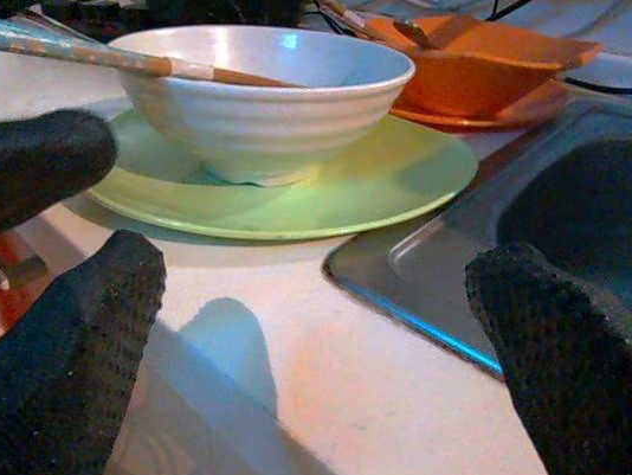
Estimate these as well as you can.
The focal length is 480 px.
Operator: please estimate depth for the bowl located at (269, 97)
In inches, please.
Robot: Looks like 7.2 in.
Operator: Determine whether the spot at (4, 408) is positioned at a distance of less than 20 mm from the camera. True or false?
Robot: False.
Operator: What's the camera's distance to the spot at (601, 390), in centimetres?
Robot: 6.7 cm from the camera.
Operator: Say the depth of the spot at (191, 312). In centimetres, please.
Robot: 17.9 cm or so.
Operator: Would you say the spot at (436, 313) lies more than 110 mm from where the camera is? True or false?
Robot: True.
